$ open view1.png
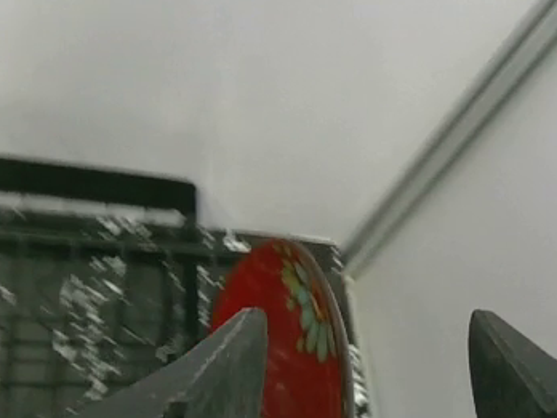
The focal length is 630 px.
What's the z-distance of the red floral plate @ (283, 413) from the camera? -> 27.0 cm
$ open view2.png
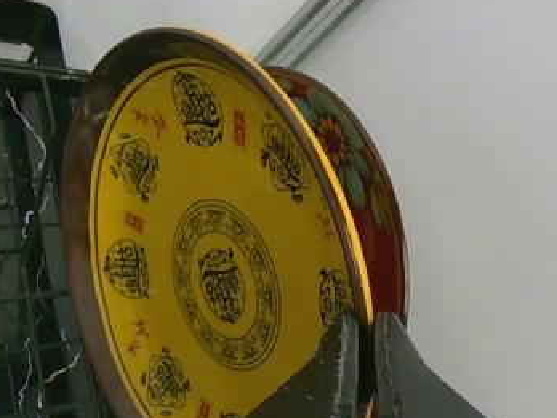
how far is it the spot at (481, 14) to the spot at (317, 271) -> 35.5 cm
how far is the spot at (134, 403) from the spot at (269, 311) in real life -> 6.5 cm
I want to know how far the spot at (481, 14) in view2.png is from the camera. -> 45.3 cm
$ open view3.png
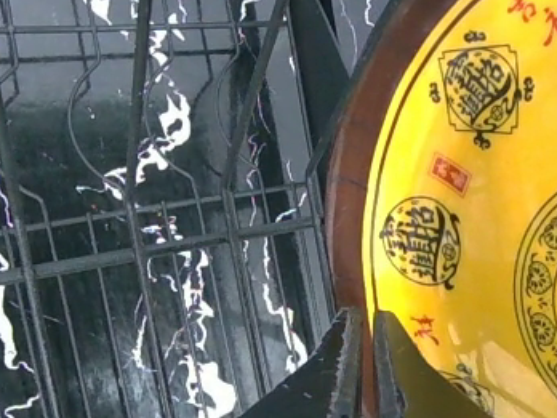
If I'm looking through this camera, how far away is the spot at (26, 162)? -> 32.8 cm
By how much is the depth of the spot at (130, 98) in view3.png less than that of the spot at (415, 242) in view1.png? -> 27.2 cm
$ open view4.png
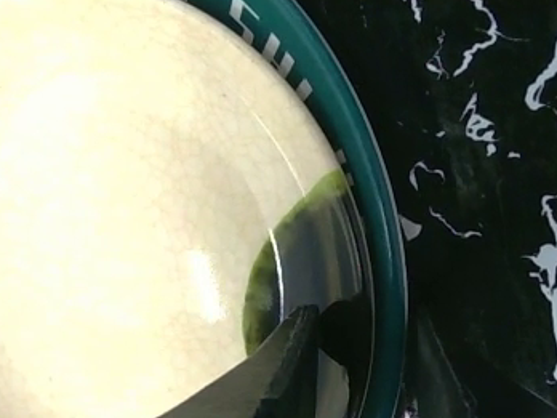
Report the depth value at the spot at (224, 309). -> 16.7 cm
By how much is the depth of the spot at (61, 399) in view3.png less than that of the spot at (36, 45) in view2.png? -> 21.2 cm
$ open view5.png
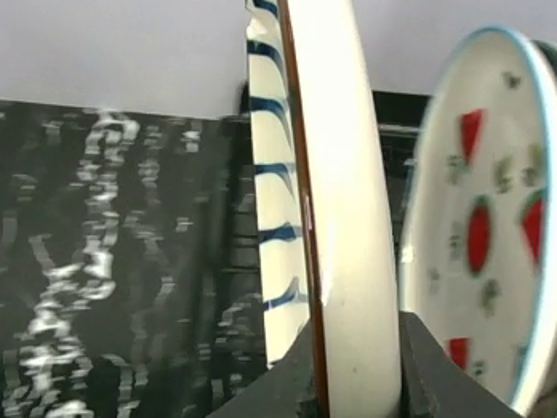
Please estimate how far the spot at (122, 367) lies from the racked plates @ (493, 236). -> 38.6 cm
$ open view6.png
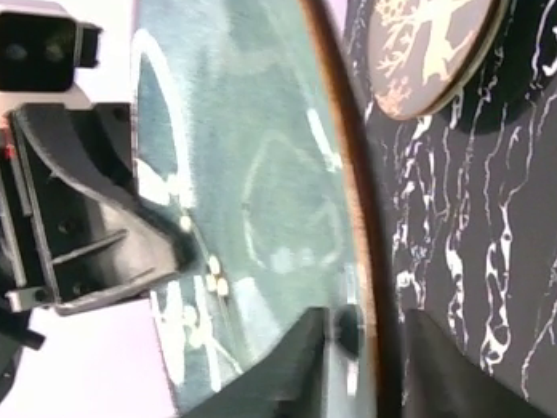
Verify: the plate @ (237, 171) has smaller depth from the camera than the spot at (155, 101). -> Yes
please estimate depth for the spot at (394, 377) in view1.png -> 62.3 cm
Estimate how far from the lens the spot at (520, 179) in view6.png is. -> 37.6 cm
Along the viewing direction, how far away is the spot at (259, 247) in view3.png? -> 36.8 cm
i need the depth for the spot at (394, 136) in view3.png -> 14.4 cm
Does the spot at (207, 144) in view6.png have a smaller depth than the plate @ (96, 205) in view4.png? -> No
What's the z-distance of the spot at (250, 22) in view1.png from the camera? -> 46.8 cm
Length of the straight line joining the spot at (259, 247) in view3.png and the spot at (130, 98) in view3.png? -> 10.6 cm
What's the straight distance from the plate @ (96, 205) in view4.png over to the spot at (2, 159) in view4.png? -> 3.3 cm
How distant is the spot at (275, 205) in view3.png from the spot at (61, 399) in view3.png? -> 15.2 cm
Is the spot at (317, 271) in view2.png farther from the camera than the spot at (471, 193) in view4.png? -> Yes
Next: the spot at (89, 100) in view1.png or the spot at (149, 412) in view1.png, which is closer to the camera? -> The spot at (149, 412) in view1.png
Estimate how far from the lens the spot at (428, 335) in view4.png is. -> 12.1 cm
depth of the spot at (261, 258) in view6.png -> 19.1 cm
